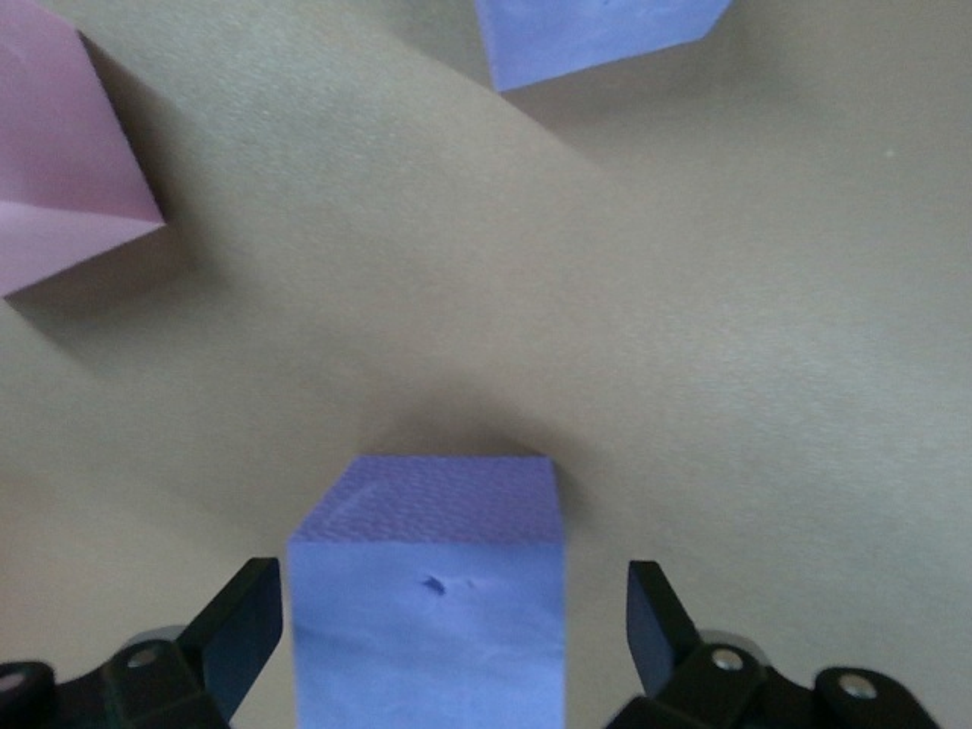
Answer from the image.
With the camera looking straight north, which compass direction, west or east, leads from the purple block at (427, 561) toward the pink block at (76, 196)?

west

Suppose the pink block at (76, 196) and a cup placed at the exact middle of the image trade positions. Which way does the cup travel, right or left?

left

